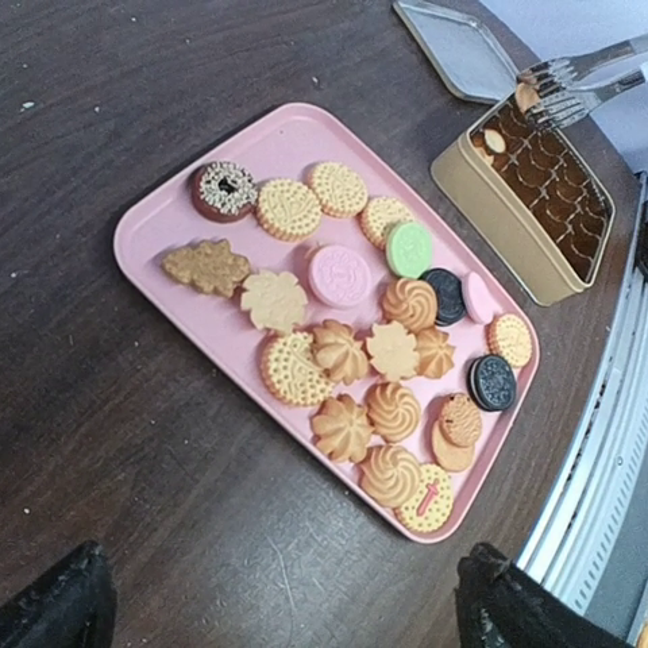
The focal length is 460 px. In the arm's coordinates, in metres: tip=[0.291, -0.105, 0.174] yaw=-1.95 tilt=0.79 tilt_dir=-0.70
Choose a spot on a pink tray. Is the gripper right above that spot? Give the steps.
Pink tray: at (299, 135)
Spot straight below the gripper: (196, 516)
Error right in the image ≈ 0.062 m
Error up in the image ≈ 0.285 m
Image right, in the arm's axes = (cos(yaw), sin(yaw)) = (cos(-1.95), sin(-1.95)) = (-0.370, -0.929)
Image up, in the arm's axes = (-sin(yaw), cos(yaw)) = (0.929, -0.370)
Move = error right × image right + error up × image up = 0.062 × (-0.370, -0.929) + 0.285 × (0.929, -0.370) = (0.242, -0.163) m
New position = tip + move = (0.291, -0.105) + (0.242, -0.163) = (0.533, -0.268) m
Distance to move = √(0.242² + (-0.163)²) = 0.292 m
Lined up (within 0.02 m)? 0.292 ≥ 0.02, so no
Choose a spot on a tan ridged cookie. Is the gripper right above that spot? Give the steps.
Tan ridged cookie: at (289, 208)
Spot straight below the gripper: (196, 516)
Error right in the image ≈ 0.050 m
Error up in the image ≈ 0.203 m
Image right, in the arm's axes = (cos(yaw), sin(yaw)) = (cos(-1.95), sin(-1.95)) = (-0.370, -0.929)
Image up, in the arm's axes = (-sin(yaw), cos(yaw)) = (0.929, -0.370)
Move = error right × image right + error up × image up = 0.050 × (-0.370, -0.929) + 0.203 × (0.929, -0.370) = (0.170, -0.122) m
New position = tip + move = (0.291, -0.105) + (0.170, -0.122) = (0.461, -0.227) m
Distance to move = √(0.170² + (-0.122)²) = 0.209 m
Lined up (within 0.02 m)? 0.209 ≥ 0.02, so no
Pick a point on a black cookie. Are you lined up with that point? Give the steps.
Black cookie: at (442, 280)
Spot straight below the gripper: (196, 516)
Error right in the image ≈ 0.176 m
Error up in the image ≈ 0.170 m
Image right, in the arm's axes = (cos(yaw), sin(yaw)) = (cos(-1.95), sin(-1.95)) = (-0.370, -0.929)
Image up, in the arm's axes = (-sin(yaw), cos(yaw)) = (0.929, -0.370)
Move = error right × image right + error up × image up = 0.176 × (-0.370, -0.929) + 0.170 × (0.929, -0.370) = (0.093, -0.226) m
New position = tip + move = (0.291, -0.105) + (0.093, -0.226) = (0.384, -0.331) m
Distance to move = √(0.093² + (-0.226)²) = 0.244 m
Lined up (within 0.02 m)? 0.244 ≥ 0.02, so no
